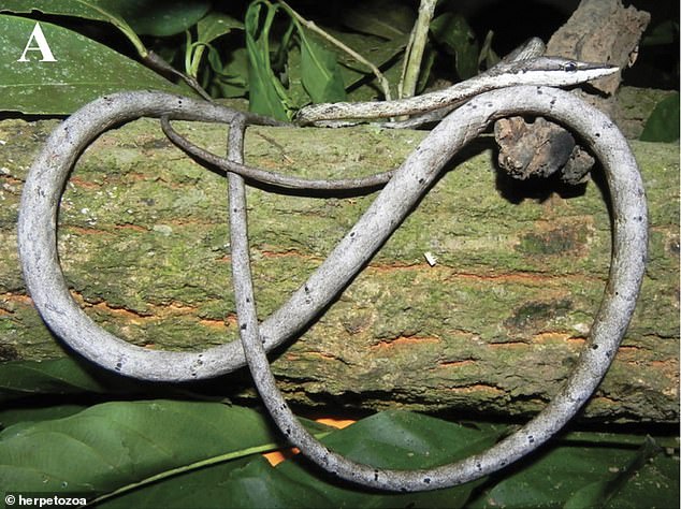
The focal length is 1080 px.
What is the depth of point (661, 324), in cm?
31.2
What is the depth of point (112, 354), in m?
0.307
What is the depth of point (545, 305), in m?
0.311
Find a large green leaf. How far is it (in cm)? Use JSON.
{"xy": [320, 71], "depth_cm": 36.6}
